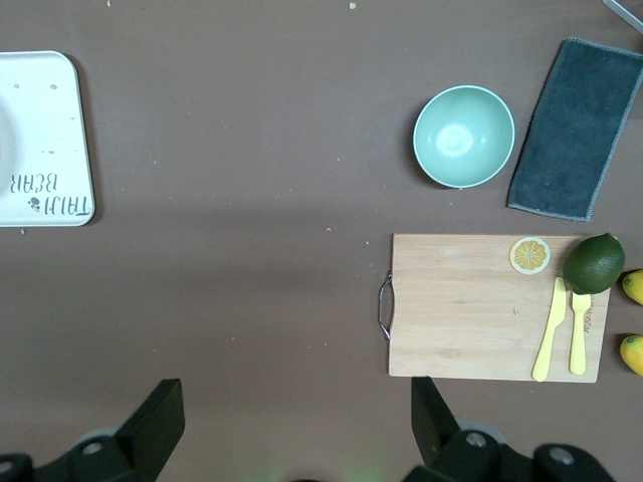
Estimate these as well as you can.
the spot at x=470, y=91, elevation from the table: 3.8 centimetres
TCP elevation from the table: 45.0 centimetres
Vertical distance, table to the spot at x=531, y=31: 0.0 centimetres
